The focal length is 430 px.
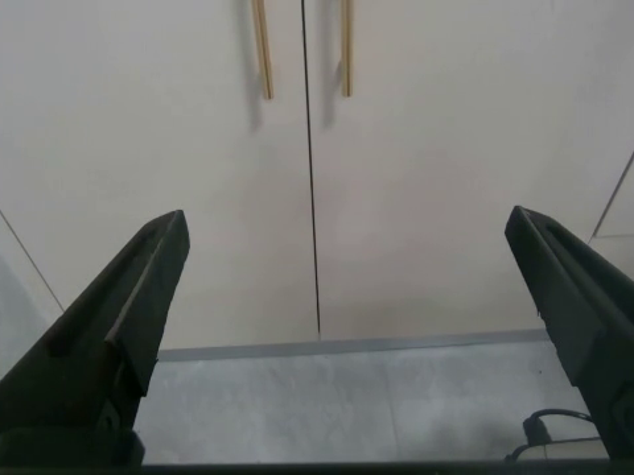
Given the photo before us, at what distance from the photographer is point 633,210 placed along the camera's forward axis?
0.60 metres

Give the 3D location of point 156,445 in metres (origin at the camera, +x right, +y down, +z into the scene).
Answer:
(-0.280, 0.362, 0.741)

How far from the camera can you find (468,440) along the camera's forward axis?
0.74 metres

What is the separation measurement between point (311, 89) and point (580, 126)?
32.6cm

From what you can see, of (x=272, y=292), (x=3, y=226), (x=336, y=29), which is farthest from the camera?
(x=272, y=292)

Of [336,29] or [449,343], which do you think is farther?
[449,343]

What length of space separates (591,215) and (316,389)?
0.55 m

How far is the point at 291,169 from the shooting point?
523 millimetres

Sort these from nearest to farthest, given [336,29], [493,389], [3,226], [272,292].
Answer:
1. [336,29]
2. [3,226]
3. [272,292]
4. [493,389]

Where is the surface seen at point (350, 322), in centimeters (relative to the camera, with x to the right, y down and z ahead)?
(5.6, 14.4, 73.1)

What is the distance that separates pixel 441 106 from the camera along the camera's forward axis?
483 millimetres

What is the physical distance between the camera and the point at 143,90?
0.44m

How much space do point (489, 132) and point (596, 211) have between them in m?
0.23

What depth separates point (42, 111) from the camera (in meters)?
0.45

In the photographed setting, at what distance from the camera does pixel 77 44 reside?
40.9cm

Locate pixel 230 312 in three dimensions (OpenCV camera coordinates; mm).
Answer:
(-139, 119, 687)

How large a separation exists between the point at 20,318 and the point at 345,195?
49.3 cm

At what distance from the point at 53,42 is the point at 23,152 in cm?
13.9

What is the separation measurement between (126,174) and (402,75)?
334 mm

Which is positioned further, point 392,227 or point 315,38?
point 392,227

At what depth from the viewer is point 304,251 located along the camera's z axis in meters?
0.61

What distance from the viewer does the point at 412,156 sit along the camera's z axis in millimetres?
523

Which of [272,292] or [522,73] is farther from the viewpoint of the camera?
[272,292]
